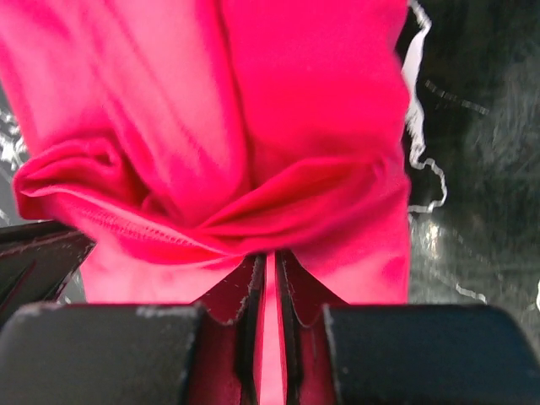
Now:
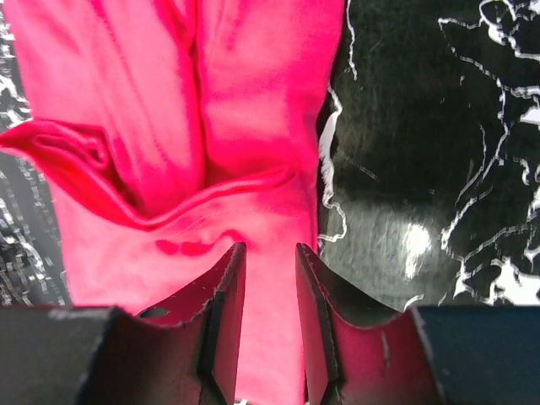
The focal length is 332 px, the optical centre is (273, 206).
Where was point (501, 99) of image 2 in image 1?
out of view
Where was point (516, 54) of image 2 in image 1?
out of view
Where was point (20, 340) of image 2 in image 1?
on the gripper
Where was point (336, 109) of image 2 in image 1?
[420, 27]
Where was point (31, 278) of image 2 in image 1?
hidden
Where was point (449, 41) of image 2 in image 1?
out of view
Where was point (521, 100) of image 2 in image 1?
out of view
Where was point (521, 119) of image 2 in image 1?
out of view
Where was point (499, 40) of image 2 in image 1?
out of view
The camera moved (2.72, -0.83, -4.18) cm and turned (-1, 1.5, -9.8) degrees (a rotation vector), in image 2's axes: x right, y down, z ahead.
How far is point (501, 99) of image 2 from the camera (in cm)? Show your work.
In image 1: out of view, so can't triangulate
Depth ≈ 12.3 cm
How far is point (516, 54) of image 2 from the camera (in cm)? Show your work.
In image 1: out of view, so can't triangulate
Depth ≈ 11.6 cm
